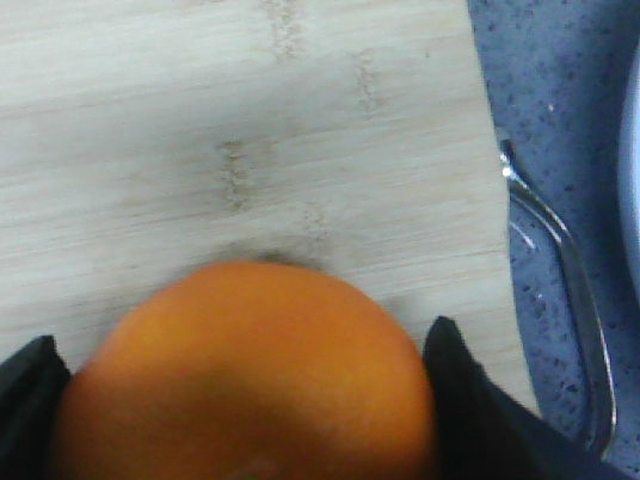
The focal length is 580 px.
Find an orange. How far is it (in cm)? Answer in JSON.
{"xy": [246, 430], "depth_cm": 8.8}
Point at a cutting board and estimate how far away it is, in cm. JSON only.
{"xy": [79, 152], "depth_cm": 15.2}
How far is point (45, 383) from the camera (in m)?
0.102
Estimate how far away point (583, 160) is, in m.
0.173
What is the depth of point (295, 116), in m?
0.155
